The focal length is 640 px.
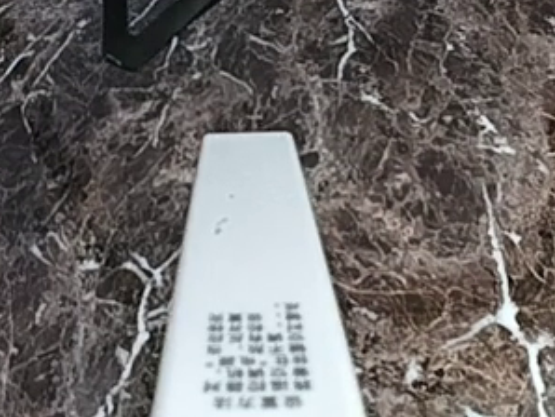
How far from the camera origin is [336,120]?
478mm

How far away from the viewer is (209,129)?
48.5cm

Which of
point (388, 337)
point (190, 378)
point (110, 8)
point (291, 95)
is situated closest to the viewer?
point (190, 378)

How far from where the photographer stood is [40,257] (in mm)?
424

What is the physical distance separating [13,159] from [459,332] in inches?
14.26

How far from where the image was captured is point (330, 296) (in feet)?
0.359

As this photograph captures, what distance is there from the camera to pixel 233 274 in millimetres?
116

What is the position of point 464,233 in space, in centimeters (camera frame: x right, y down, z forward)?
(12.0, 1.8, 39.9)

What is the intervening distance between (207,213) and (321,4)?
48.2cm

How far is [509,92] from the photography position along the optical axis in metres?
0.476

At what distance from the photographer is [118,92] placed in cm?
52.8

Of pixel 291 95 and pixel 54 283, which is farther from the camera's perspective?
pixel 291 95

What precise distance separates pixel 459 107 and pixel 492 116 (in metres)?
0.027

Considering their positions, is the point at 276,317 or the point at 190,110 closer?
the point at 276,317

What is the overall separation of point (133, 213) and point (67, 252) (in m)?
0.054

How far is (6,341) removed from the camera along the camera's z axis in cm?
38.2

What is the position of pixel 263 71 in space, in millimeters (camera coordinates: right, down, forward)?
(-11, -114, 525)

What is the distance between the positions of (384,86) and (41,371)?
12.90 inches

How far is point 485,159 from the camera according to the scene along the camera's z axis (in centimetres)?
43.6

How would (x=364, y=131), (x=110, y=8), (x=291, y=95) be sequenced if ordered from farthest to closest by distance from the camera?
(x=291, y=95), (x=364, y=131), (x=110, y=8)

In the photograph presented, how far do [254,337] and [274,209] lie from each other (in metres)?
0.050

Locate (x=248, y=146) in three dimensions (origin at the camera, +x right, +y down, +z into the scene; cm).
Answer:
(-0.8, -1.8, 18.6)

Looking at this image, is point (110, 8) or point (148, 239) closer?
point (110, 8)
